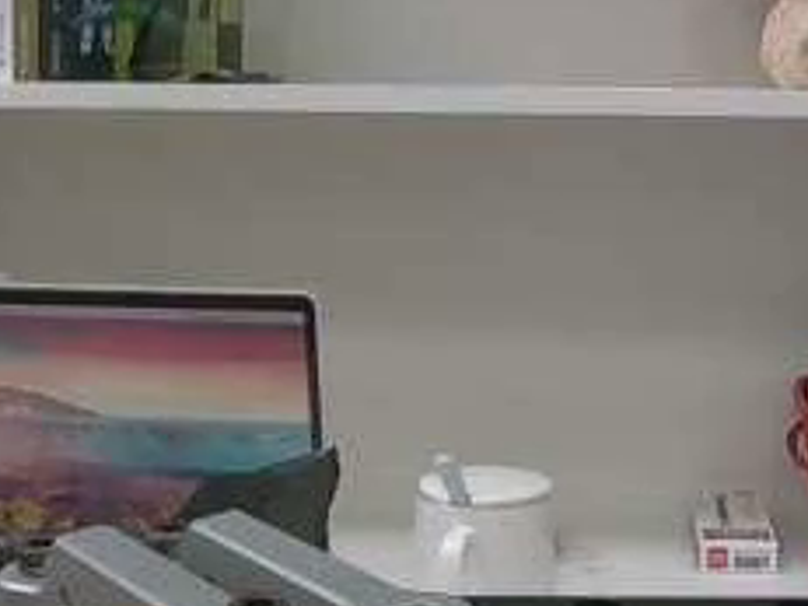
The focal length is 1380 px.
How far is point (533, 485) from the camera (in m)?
0.867
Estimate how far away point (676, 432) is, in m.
1.167
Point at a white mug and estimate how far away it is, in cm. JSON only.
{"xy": [487, 541], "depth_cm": 82.1}
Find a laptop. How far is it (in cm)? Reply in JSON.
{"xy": [50, 415], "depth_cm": 89.6}
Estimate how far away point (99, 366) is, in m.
0.884
